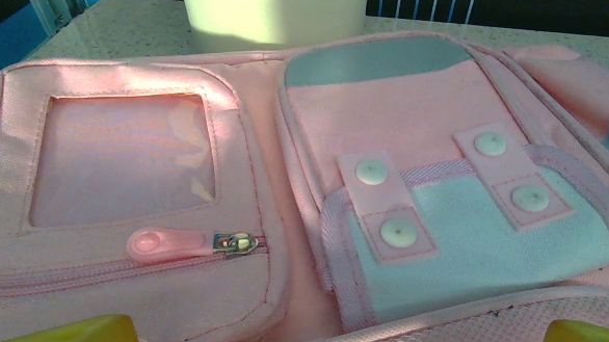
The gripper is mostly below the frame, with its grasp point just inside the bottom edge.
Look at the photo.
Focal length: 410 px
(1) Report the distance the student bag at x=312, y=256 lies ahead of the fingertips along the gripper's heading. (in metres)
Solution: About 0.066 metres
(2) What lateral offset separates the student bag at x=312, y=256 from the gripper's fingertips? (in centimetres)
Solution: 1.1 centimetres left
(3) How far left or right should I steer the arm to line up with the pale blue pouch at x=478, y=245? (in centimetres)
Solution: 5.3 centimetres right
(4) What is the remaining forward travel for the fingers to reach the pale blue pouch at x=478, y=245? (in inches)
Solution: About 2.4 inches
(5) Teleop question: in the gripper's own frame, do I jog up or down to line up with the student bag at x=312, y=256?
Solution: Down
